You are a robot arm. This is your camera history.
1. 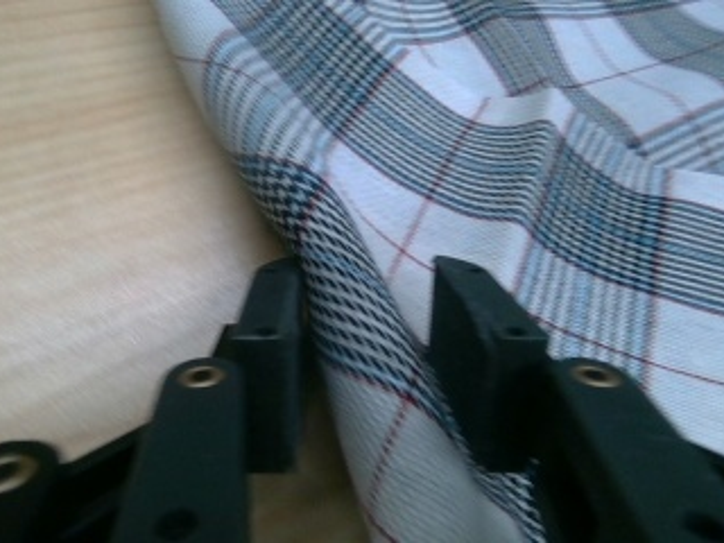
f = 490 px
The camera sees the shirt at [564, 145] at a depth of 155 mm.
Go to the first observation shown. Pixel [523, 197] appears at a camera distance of 141 mm.
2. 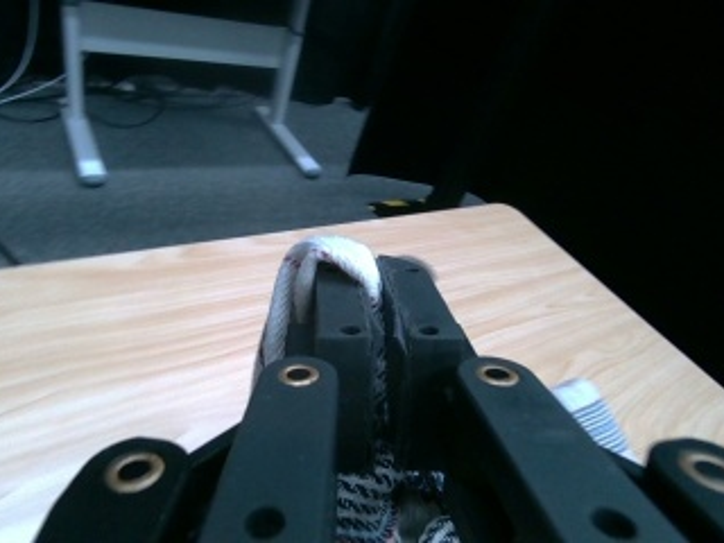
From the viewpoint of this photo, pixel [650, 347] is 556 mm away.
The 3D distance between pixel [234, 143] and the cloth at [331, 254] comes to 1819 mm.
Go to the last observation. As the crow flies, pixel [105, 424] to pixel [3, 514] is 68 mm.
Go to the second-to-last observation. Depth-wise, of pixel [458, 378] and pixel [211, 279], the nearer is pixel [458, 378].
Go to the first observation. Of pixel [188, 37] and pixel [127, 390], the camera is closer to pixel [127, 390].
